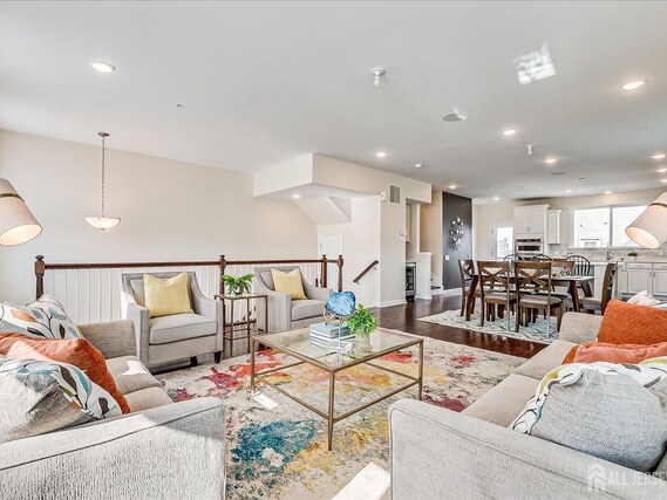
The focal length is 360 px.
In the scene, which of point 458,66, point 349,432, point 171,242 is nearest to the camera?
point 349,432

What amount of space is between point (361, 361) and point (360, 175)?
4.63 meters

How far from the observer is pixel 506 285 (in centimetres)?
475

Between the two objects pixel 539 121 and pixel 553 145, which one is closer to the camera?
pixel 539 121

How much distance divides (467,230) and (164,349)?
868 centimetres

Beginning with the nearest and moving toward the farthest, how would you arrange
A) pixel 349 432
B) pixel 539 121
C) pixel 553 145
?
pixel 349 432, pixel 539 121, pixel 553 145

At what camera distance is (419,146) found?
16.8 feet

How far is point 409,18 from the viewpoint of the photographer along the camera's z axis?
228 cm

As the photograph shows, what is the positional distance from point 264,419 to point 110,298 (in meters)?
3.46

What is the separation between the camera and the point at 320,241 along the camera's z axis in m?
7.96

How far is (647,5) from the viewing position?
211cm

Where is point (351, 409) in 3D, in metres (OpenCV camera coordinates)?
(0.12, 1.09, 2.43)

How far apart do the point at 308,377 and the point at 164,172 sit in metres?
4.49

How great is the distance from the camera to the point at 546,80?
3.07 metres

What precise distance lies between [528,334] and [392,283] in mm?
2861

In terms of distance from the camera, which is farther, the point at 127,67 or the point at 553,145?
the point at 553,145

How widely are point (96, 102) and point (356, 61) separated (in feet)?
8.86

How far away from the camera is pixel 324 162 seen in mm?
5697

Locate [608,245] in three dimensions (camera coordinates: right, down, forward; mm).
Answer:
(6825, -116, 8770)

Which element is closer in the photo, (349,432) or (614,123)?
(349,432)

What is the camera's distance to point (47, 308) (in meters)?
1.94

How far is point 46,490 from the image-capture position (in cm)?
82

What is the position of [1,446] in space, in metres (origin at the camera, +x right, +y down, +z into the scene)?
(-0.76, 0.45, 0.82)
